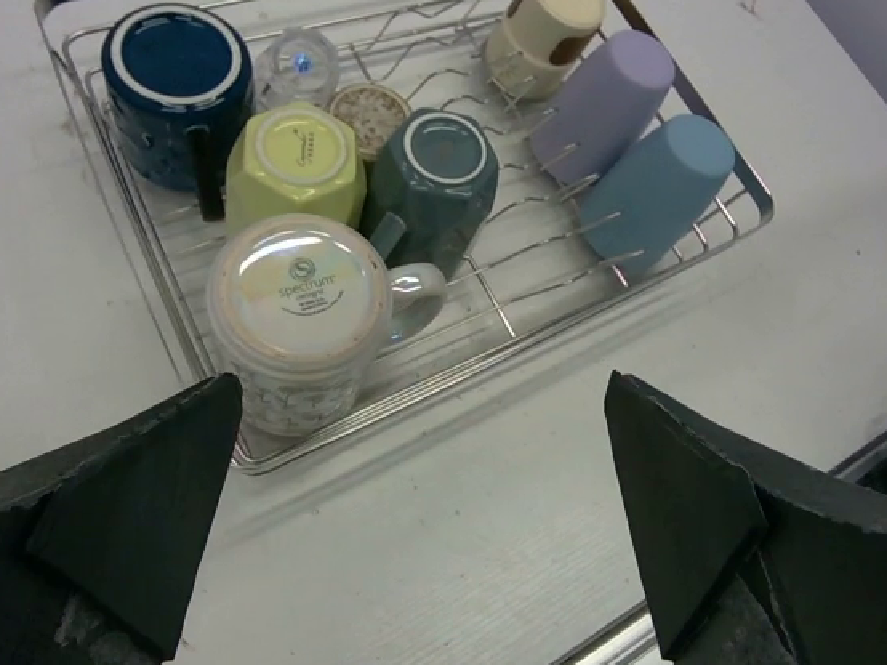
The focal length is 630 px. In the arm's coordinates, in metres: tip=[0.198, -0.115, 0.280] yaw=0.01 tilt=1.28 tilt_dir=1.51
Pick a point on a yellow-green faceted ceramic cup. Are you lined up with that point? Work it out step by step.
Yellow-green faceted ceramic cup: at (297, 162)
Going straight down, the gripper lands at: (324, 518)
Error right in the image: about -0.038 m
Error up in the image: about 0.163 m
Image right, in the arm's axes = (cos(yaw), sin(yaw)) = (cos(0.01), sin(0.01)) = (1.000, 0.010)
Image up, in the arm's axes = (-sin(yaw), cos(yaw)) = (-0.010, 1.000)
Move = error right * image right + error up * image up = -0.038 * (1.000, 0.010) + 0.163 * (-0.010, 1.000) = (-0.040, 0.163) m
New position = tip + move = (0.198, -0.115) + (-0.040, 0.163) = (0.158, 0.048) m
Distance to move = sqrt((-0.040)^2 + 0.163^2) = 0.168 m
Lined up (within 0.02 m)? 0.168 >= 0.02, so no
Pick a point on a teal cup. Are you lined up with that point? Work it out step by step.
Teal cup: at (431, 191)
Going straight down, the gripper lands at: (324, 518)
Error right in the image: about 0.035 m
Error up in the image: about 0.158 m
Image right, in the arm's axes = (cos(yaw), sin(yaw)) = (cos(0.01), sin(0.01)) = (1.000, 0.010)
Image up, in the arm's axes = (-sin(yaw), cos(yaw)) = (-0.010, 1.000)
Move = error right * image right + error up * image up = 0.035 * (1.000, 0.010) + 0.158 * (-0.010, 1.000) = (0.033, 0.158) m
New position = tip + move = (0.198, -0.115) + (0.033, 0.158) = (0.231, 0.043) m
Distance to move = sqrt(0.033^2 + 0.158^2) = 0.161 m
Lined up (within 0.02 m)? 0.161 >= 0.02, so no
